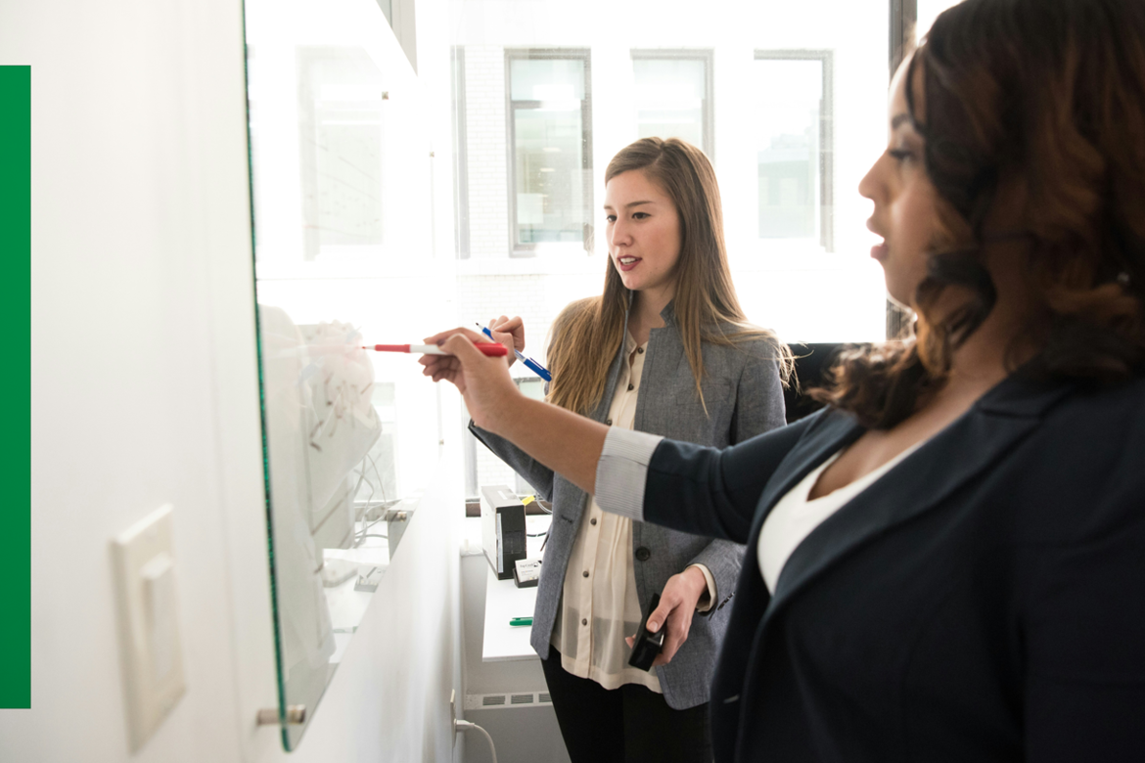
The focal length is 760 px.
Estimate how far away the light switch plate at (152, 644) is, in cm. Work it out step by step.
Endpoints: (140, 520), (155, 729)
Actual span: about 13.4 cm
Span in the image = sqrt((155 - 140)^2 + (729 - 520)^2) = 210 px
Depth = focal length * actual span / span in the image = 760 * 13.4 / 210 = 48.5 cm
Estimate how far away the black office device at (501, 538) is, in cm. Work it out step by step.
Endpoints: (501, 485), (507, 578)
Actual span: about 28.0 cm
Span in the image = sqrt((507 - 501)^2 + (578 - 485)^2) = 93 px
Depth = focal length * actual span / span in the image = 760 * 28.0 / 93 = 228.8 cm
